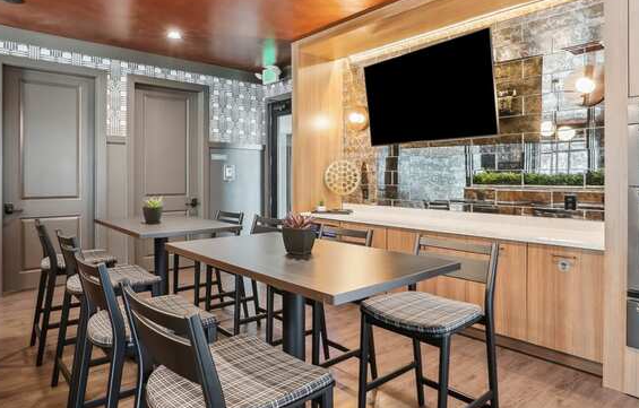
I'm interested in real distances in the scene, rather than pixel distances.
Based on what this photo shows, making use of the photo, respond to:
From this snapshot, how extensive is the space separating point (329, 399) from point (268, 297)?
4.54ft

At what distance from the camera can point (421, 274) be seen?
1.62m

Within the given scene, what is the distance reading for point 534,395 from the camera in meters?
2.40

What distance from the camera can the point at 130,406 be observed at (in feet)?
7.35

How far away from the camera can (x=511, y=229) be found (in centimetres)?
321

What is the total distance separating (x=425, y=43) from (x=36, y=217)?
13.9 ft

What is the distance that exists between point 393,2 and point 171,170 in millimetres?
3319

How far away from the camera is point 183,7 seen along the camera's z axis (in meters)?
3.70

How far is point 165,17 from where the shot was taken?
12.9ft

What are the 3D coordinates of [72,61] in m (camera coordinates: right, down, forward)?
(-2.59, -1.49, 4.64)

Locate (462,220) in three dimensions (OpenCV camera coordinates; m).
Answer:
(1.22, 0.14, 3.79)

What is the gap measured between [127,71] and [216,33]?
1330 millimetres

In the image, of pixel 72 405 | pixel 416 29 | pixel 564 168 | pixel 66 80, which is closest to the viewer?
pixel 72 405

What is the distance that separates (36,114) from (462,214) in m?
4.29

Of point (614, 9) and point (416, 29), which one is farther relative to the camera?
point (416, 29)

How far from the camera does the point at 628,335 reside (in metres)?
2.39

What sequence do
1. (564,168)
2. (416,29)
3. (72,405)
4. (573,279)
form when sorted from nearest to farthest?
(72,405), (573,279), (564,168), (416,29)

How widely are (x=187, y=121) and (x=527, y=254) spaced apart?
430cm

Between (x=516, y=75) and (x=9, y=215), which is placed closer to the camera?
(x=516, y=75)

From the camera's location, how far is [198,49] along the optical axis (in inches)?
193

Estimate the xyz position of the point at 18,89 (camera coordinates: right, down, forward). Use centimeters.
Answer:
(-300, -114, 441)

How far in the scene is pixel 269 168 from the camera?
622 centimetres

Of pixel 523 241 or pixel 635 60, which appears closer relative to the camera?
pixel 635 60
